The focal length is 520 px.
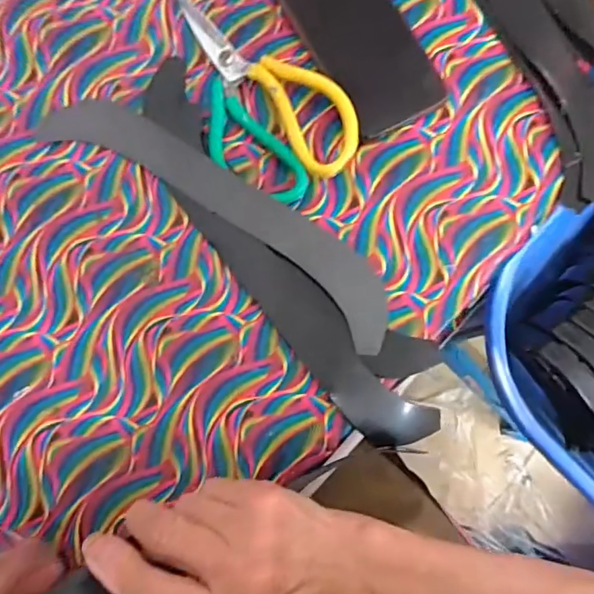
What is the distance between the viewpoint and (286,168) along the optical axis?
15.37 inches

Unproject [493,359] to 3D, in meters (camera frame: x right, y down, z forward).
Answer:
(0.156, 0.050, 0.417)

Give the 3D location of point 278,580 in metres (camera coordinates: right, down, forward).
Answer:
(-0.009, 0.136, 0.251)

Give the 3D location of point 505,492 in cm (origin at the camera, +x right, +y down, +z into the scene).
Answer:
(40.3, 37.9, 101.3)

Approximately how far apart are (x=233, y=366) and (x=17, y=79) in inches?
11.07

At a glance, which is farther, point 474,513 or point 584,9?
point 474,513

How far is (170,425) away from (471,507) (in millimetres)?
829

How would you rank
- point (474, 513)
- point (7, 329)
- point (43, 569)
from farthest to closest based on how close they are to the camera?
point (474, 513)
point (7, 329)
point (43, 569)

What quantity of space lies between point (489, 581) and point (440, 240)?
22.0 centimetres

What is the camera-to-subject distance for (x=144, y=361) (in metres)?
0.36

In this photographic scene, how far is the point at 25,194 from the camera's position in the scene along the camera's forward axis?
38.7 cm

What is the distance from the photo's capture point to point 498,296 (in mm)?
424

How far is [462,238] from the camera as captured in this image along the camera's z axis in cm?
37.9

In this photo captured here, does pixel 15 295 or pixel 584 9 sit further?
pixel 584 9

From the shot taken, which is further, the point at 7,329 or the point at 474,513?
the point at 474,513

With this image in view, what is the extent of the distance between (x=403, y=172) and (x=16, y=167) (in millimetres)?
290

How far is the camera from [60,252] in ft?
1.24

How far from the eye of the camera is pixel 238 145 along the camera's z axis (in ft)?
1.29

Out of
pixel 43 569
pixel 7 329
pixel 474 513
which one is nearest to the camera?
pixel 43 569

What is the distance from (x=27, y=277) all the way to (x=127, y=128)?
5.17 inches

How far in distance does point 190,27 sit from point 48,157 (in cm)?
14.9

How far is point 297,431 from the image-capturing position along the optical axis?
0.35 meters

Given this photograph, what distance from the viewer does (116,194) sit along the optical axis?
38.7 centimetres
